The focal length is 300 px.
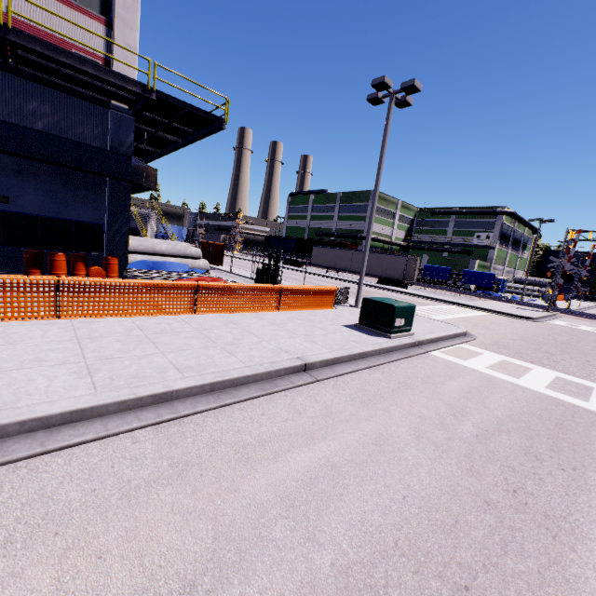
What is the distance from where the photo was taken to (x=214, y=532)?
2732 millimetres

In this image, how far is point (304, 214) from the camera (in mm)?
67188

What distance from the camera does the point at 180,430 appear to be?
408cm

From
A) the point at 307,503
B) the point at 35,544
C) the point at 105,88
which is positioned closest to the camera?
the point at 35,544

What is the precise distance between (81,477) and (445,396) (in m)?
6.37

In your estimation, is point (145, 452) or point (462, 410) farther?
point (462, 410)

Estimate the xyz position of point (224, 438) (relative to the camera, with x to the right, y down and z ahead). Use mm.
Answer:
(-995, 1907, 4055)

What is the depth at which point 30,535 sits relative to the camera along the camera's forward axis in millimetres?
2490

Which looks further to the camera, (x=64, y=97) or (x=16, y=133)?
(x=64, y=97)

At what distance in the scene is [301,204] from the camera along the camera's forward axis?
67.9 metres

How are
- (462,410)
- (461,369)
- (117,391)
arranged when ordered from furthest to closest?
(461,369) → (462,410) → (117,391)

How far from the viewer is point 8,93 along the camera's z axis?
37.0ft

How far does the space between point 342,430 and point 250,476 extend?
1689 mm

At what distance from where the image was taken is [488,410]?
237 inches

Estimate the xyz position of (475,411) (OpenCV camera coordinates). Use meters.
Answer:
(3.51, 2.24, 5.90)

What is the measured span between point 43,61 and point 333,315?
14.0 m

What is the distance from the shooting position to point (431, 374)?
7.61m

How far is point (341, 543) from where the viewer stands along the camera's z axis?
2.79 metres

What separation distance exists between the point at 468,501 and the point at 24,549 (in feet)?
14.3

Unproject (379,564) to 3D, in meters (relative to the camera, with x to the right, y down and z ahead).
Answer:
(0.72, 2.37, 2.64)

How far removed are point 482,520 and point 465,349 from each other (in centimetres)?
833

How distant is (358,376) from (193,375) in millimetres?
3659

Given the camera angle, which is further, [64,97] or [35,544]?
[64,97]
